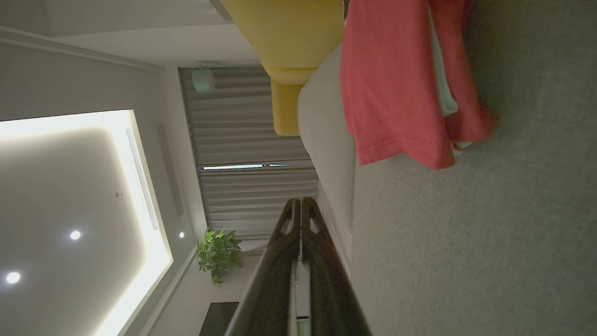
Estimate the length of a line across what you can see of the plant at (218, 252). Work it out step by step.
Real size ≈ 67.0 cm
Opposite edges: (199, 267), (236, 239)
Size in the image = √((236 − 199)² + (267 − 239)²) = 46 px
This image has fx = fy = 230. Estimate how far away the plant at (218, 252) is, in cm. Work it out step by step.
Distance from the camera = focal length × real size / size in the image = 230 × 67.0 / 46 = 335.0 cm
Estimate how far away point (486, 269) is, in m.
0.133
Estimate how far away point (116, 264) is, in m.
2.589
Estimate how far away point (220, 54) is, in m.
2.508
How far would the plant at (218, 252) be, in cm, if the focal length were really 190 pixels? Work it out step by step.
Distance from the camera = focal length × real size / size in the image = 190 × 67.0 / 46 = 276.7 cm
